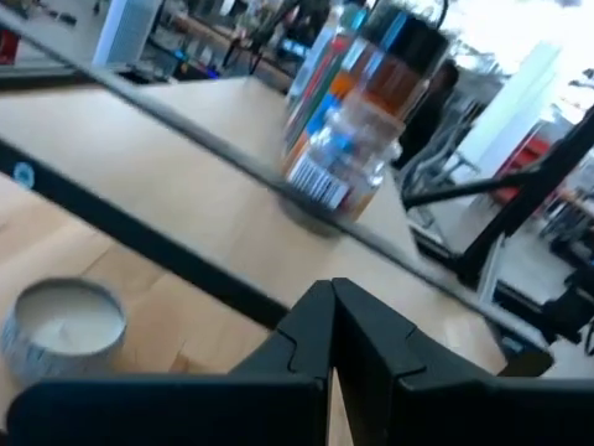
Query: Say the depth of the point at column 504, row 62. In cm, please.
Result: 418.0cm
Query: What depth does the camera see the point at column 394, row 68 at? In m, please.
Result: 0.197m
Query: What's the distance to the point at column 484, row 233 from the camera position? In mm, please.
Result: 753mm
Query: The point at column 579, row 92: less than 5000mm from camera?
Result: yes
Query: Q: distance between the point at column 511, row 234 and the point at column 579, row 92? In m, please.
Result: 4.145m
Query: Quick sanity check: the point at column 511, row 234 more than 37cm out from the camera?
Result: yes
